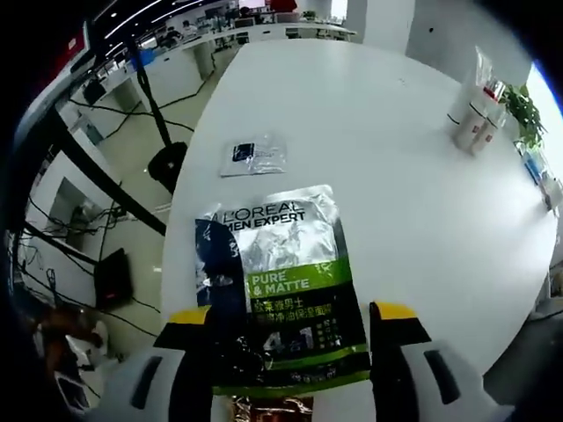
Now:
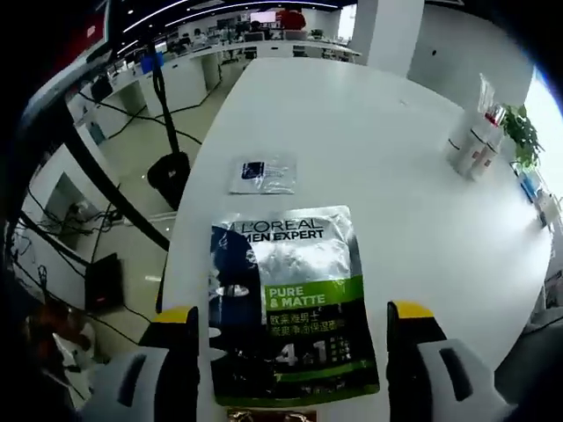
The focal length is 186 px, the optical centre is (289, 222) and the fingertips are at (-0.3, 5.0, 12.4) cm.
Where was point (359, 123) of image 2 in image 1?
[350, 101]
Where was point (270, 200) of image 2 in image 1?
[260, 180]
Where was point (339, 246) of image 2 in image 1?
[322, 227]
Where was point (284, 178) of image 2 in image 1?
[274, 158]
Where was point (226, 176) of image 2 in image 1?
[218, 160]
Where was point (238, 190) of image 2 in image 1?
[229, 173]
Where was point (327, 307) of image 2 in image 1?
[311, 292]
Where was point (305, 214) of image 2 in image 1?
[286, 196]
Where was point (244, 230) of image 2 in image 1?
[225, 220]
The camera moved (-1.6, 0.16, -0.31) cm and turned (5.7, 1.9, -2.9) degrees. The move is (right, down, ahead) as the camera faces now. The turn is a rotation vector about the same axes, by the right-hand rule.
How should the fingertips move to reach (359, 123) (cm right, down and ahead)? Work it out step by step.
Same point in image 1: (350, 101)
Lens distortion: too large to triangulate
Estimated depth ≈ 23.8 cm
Right of the camera ≈ 10.5 cm
Down from the camera ≈ -14.9 cm
Offset = (right, down, depth) − fingertips = (10.5, -14.9, 23.8) − (-0.3, 5.0, 12.4) = (10.8, -19.9, 11.4) cm
If I closed now, would that point be between the fingertips? no
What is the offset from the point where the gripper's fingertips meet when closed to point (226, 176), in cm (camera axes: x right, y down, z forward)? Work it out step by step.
Same point in image 1: (218, 160)
Lens distortion: too large to triangulate
Estimated depth ≈ 16.6 cm
Right of the camera ≈ -6.0 cm
Down from the camera ≈ -4.4 cm
Offset = (right, down, depth) − fingertips = (-6.0, -4.4, 16.6) − (-0.3, 5.0, 12.4) = (-5.7, -9.4, 4.2) cm
If I closed now, would that point be between the fingertips? no
